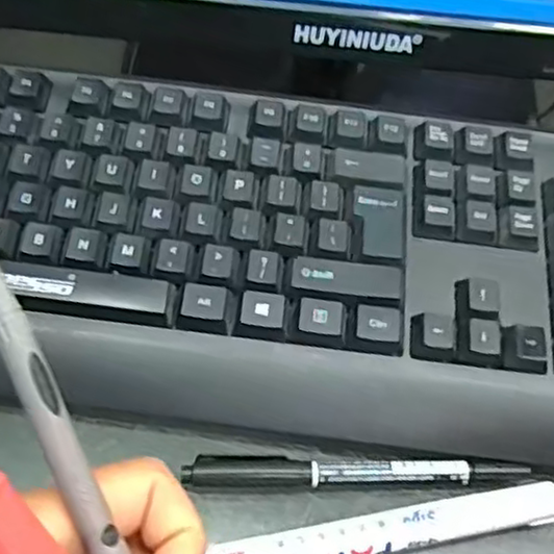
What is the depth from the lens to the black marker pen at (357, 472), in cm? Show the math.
Edge pixels: (181, 472), (533, 472)
True span parallel to the image plane ~ 14.1 cm
Span in the image = 533 - 181 = 352 px
Focal length ~ 740 px
Depth = focal length * true span / span in the image = 740 * 14.1 / 352 = 29.6 cm
